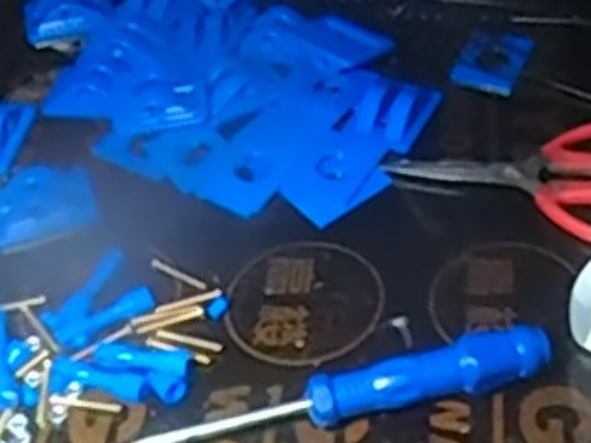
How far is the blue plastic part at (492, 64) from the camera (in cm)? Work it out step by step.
Edges: (507, 31), (479, 91)
True size ≈ 3.3 cm
Size in the image = √((507 − 479)² + (91 − 31)²) = 66 px
Focal length ≈ 1080 px
Depth = focal length × true size ÷ size in the image = 1080 × 3.3 ÷ 66 = 54.0 cm
